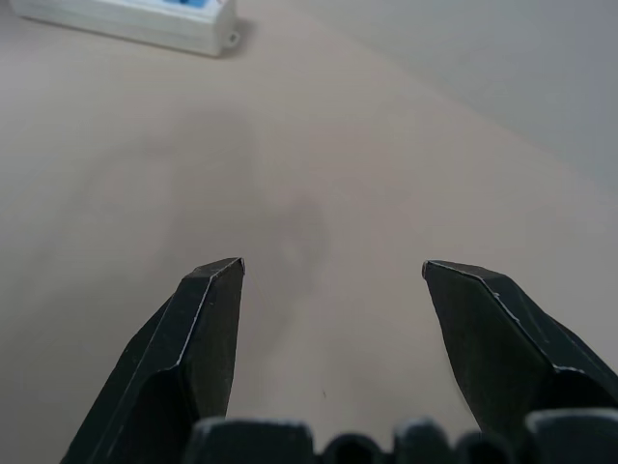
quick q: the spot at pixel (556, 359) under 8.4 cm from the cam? yes
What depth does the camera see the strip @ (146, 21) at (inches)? 11.8
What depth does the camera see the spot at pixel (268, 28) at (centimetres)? 35.4
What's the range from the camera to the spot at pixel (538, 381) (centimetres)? 6.1
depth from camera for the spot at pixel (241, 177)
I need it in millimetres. 258
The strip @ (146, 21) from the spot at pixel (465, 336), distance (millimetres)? 329
